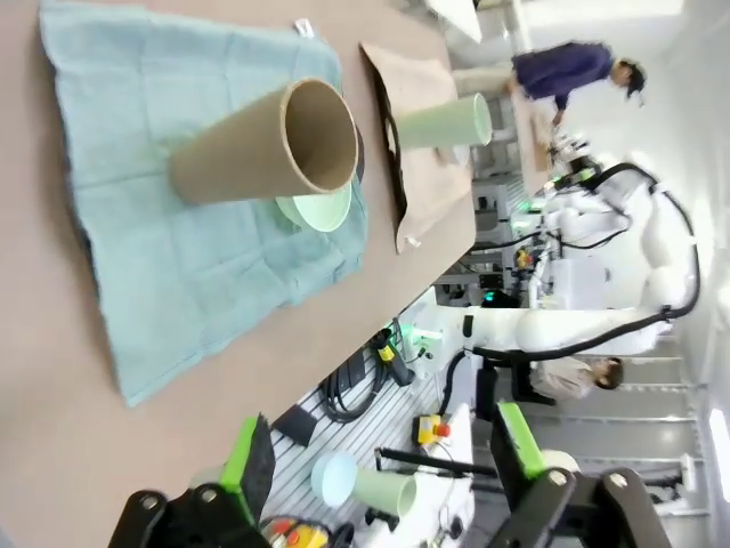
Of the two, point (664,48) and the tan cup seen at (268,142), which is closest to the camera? tan cup seen at (268,142)
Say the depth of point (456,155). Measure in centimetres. 86.8
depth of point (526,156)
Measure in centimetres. 207.6
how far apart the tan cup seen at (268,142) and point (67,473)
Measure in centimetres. 30.9
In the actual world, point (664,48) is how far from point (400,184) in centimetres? 419.7
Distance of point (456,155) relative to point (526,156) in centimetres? 144.5
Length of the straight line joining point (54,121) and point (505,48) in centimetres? 404.8
